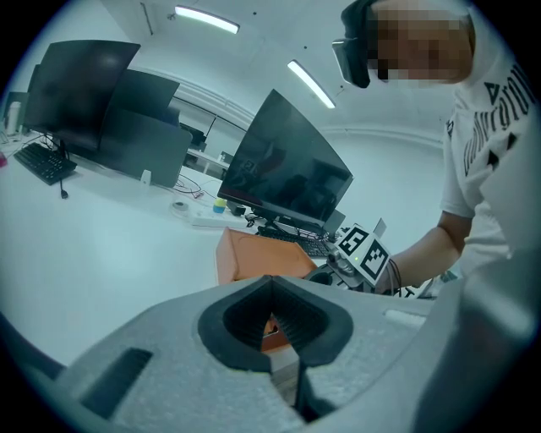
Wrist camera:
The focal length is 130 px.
Prompt: How far away does pixel (343, 114) sit from the point where this was shot?
Response: Looks like 2.47 m.

Prompt: Point to any container.
Response: (253, 259)

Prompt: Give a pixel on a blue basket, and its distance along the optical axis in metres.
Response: No blue basket in view, so I can't say.

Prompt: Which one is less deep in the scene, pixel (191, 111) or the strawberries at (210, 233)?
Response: I don't see the strawberries anywhere in the frame.

